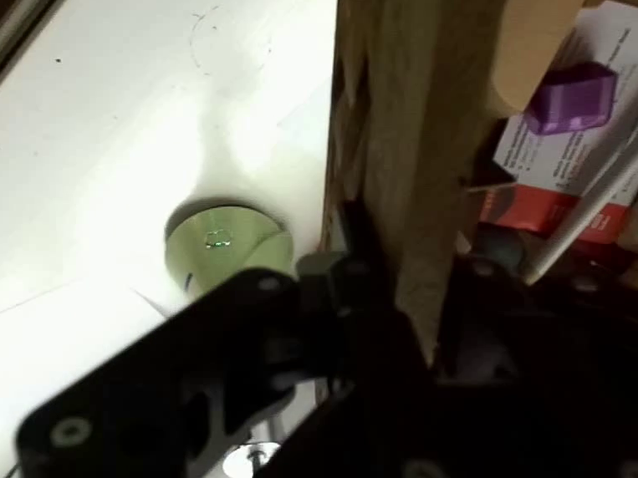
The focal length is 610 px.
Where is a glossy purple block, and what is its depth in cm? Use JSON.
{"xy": [569, 107], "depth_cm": 20.7}
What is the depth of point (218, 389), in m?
0.104
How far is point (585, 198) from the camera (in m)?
0.235
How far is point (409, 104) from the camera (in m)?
0.111
